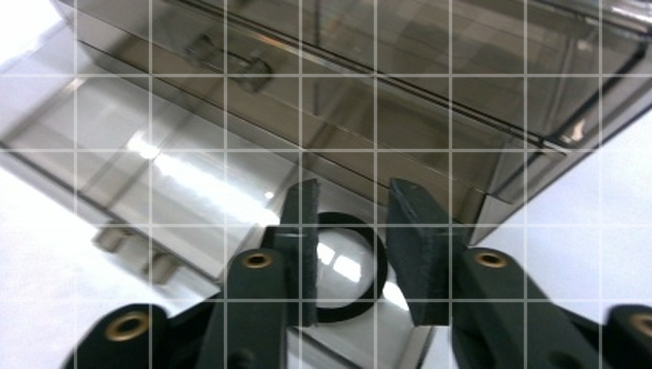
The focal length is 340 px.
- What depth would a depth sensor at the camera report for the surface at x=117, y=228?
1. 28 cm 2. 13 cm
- 2
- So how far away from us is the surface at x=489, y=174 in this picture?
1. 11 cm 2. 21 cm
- 1
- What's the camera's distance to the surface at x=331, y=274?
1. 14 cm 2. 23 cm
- 1
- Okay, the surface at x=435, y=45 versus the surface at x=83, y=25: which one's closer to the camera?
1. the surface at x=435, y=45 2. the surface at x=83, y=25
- 1
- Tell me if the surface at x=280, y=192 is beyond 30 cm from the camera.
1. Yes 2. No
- 2
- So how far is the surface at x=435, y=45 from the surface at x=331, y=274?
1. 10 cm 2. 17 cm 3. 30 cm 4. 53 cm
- 1
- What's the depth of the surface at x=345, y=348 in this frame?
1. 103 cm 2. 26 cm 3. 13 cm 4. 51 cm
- 3
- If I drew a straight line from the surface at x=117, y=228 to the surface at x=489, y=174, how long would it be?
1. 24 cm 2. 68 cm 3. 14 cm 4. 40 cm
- 3
